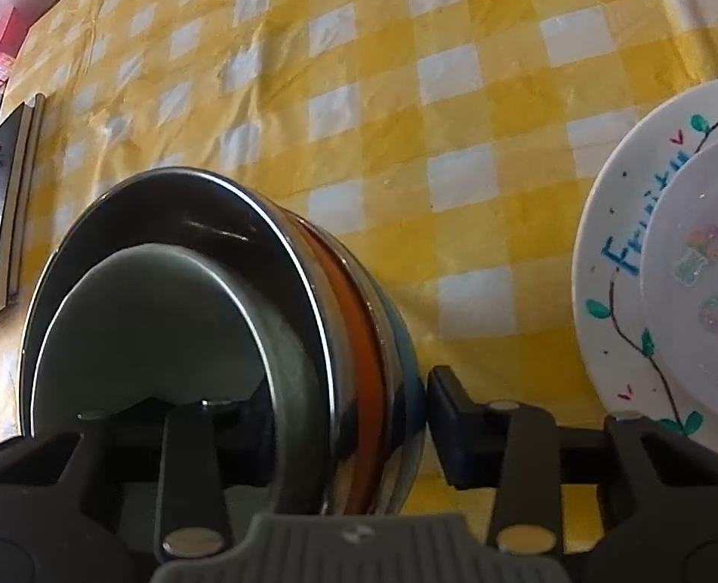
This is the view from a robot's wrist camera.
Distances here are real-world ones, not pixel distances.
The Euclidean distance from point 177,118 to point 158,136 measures 18 mm.
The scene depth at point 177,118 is 342 mm.
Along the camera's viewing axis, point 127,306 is 147 mm out.
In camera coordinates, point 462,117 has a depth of 238 mm.
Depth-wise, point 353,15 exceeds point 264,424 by 183 mm.
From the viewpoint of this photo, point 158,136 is 348 mm away.
